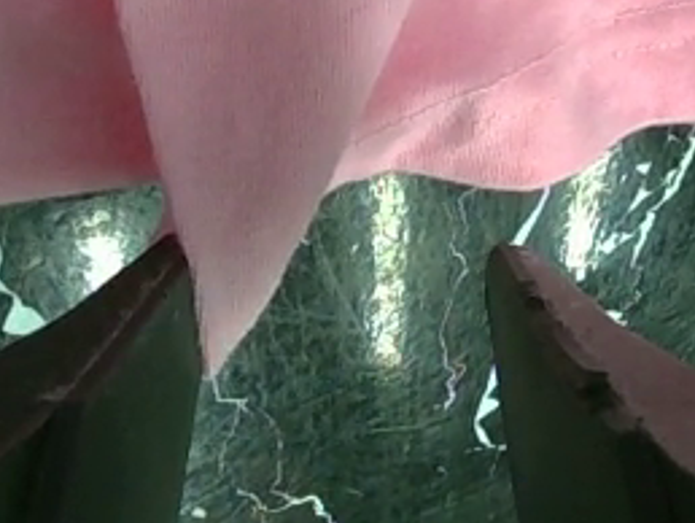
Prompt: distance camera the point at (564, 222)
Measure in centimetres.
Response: That's 22.9 centimetres.

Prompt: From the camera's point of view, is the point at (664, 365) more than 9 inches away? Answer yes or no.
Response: No.

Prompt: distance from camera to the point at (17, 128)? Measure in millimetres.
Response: The camera is 134 millimetres from the point at (17, 128).

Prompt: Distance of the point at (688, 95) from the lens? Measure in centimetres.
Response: I'd estimate 19.0 centimetres.

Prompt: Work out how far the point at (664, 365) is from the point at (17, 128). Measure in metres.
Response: It's about 0.084 metres.

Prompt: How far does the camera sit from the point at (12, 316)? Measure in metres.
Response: Roughly 0.167 metres from the viewpoint.

